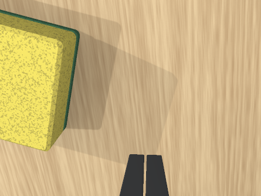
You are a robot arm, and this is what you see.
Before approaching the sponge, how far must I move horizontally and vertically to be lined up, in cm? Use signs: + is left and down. 7.3, -0.9
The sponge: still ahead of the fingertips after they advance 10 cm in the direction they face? nope
